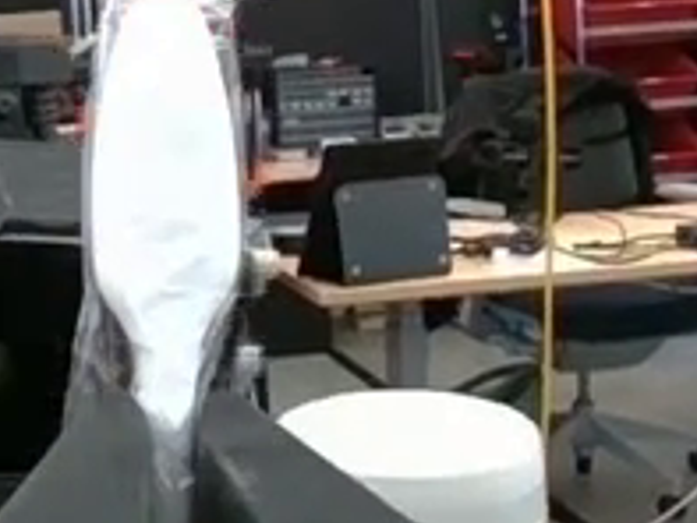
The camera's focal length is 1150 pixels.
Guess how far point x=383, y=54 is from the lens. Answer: roughly 517 cm
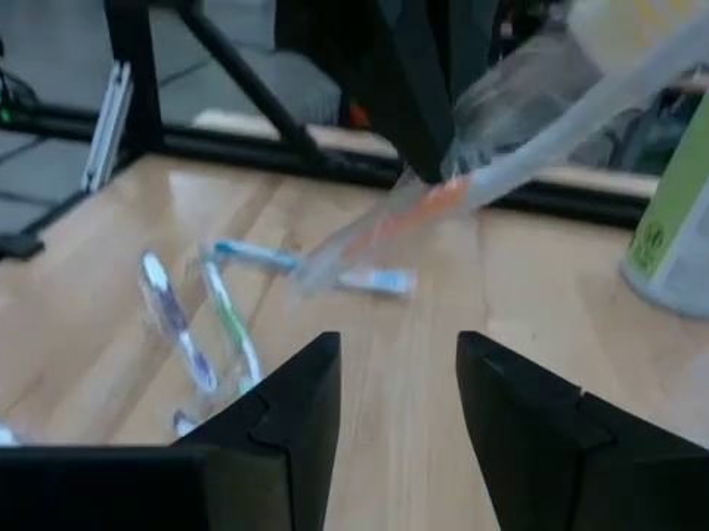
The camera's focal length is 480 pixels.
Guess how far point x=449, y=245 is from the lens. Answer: roughly 50 cm
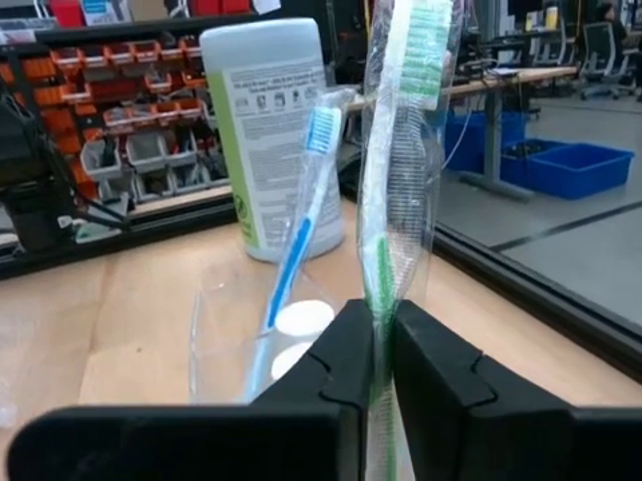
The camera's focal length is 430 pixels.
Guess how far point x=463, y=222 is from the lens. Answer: roughly 254 cm
